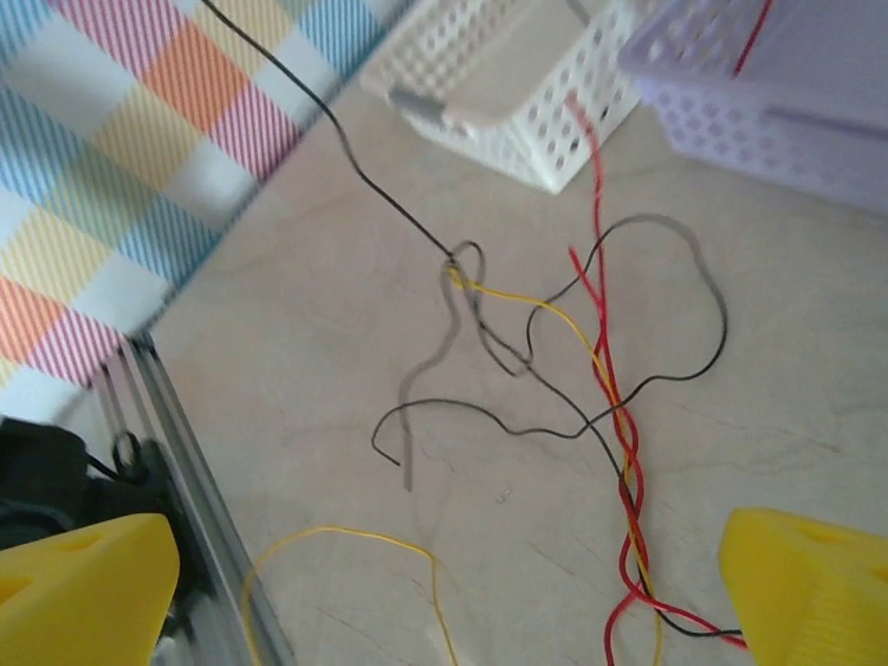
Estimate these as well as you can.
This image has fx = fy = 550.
Q: fingertips to the purple basket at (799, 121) under 40 centimeters?
A: yep
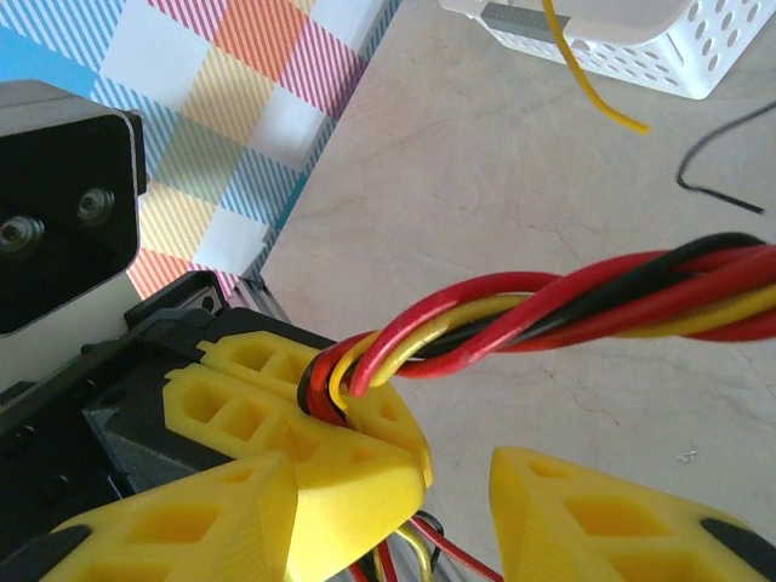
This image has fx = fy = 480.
Q: fingertips to the white basket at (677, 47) under 13 centimeters?
A: nope
